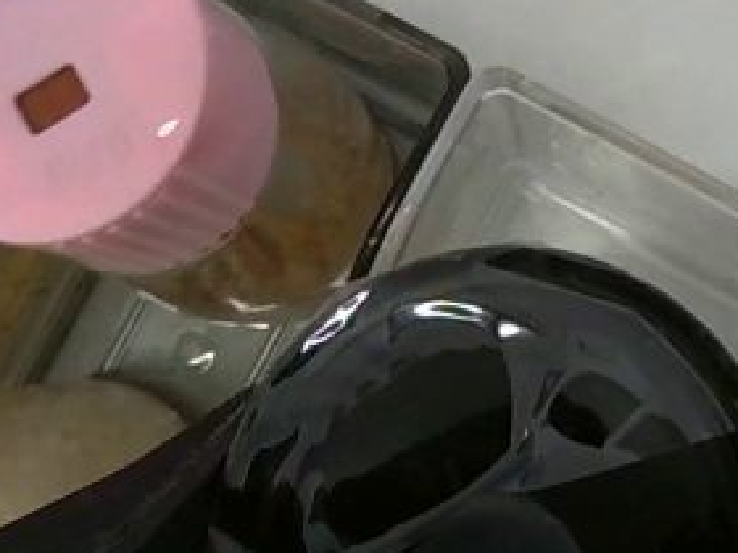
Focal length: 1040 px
### Estimate the true distance between the point at (183, 98) and the black-capped jar at (512, 535). Answer in centimetres.
7.2 cm

### how far away is the point at (467, 90) from the point at (175, 88)
Answer in centimetres.
5.8 cm

### How far off is the point at (491, 119) from whoever took this picture? Answer in centimetres.
22.2 cm

### How far away does the black-capped jar at (512, 535) sit from the point where this was shot? Answer in centimetres.
10.5 cm

### Compute the depth of the point at (109, 520) in camera coordinates. Answer in centimetres.
10.0 cm

### Is it the point at (602, 169) or the point at (467, 90) that's closer to the camera?
the point at (467, 90)

### Distance of the point at (359, 77) from the lens? Answer in centimetres.
19.5 cm

### Under 19 cm from the camera, the point at (175, 88)?
yes

